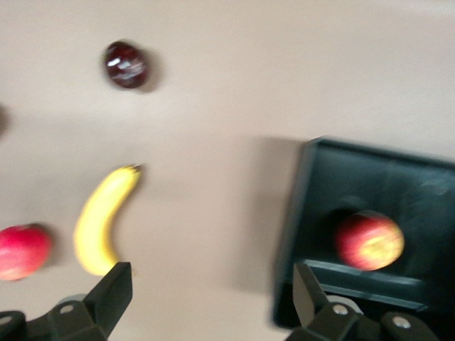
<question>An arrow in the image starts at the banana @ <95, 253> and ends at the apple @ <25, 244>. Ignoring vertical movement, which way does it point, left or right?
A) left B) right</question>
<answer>A)</answer>
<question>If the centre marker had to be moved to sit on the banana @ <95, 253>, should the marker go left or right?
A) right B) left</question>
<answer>B)</answer>
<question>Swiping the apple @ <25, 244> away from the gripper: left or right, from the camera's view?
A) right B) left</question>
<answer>B)</answer>
